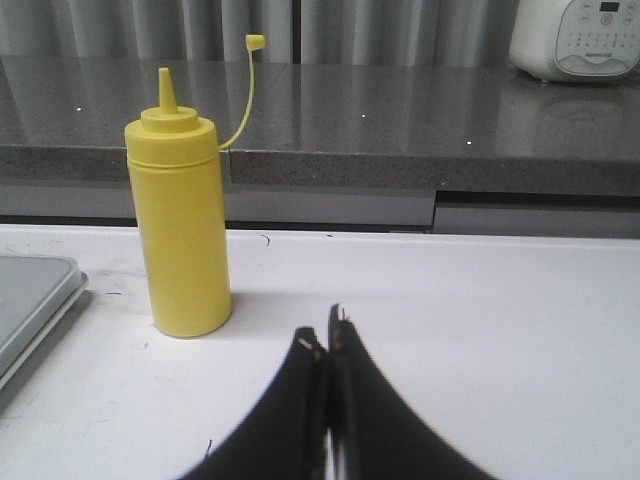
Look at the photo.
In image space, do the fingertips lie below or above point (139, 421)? above
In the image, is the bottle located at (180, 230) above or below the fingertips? above
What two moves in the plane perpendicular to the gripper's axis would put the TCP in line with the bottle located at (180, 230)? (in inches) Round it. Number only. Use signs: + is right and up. (-4, -2)
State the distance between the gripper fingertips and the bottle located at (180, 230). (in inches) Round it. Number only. 10
